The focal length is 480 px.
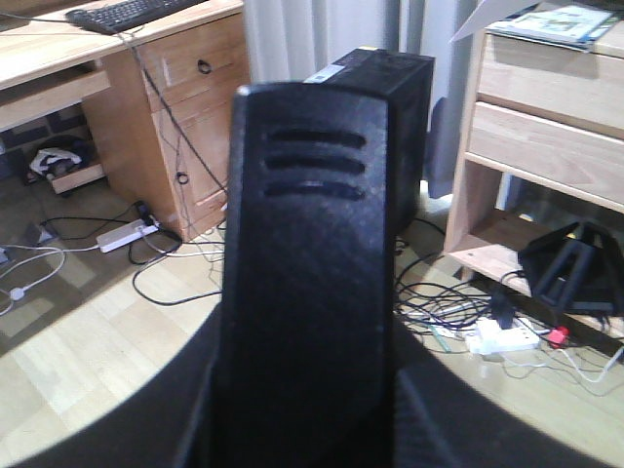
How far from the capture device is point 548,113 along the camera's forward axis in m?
1.041

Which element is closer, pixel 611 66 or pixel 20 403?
pixel 611 66

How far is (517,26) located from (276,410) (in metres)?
1.090

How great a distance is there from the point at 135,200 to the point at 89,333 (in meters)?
0.604

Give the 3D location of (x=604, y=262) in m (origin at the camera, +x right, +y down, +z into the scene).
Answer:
(0.749, 0.127, 1.192)

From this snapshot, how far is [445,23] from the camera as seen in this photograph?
1.435 meters

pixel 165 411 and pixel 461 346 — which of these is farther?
pixel 461 346

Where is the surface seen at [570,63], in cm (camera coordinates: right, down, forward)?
(53.3, -29.1, 95.3)

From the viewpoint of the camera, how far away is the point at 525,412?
1149 millimetres

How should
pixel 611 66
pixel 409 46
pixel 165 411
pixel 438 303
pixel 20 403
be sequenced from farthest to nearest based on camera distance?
pixel 409 46
pixel 438 303
pixel 20 403
pixel 611 66
pixel 165 411

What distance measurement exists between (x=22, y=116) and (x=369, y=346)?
125.8 cm

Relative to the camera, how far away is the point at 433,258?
5.128 feet

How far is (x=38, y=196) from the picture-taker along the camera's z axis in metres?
1.998

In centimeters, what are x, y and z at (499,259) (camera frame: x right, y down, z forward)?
(57.6, 14.0, 139.1)

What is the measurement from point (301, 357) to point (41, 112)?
1272 mm

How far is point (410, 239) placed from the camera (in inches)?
64.57

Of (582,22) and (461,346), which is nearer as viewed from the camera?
(582,22)

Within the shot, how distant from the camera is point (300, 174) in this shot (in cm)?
9.5

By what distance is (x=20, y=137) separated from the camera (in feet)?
6.661

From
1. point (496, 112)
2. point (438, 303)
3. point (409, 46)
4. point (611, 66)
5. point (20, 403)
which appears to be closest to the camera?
point (611, 66)

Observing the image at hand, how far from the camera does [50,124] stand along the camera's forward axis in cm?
208.5

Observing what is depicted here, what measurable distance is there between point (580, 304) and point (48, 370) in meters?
1.381

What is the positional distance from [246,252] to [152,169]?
5.191 ft
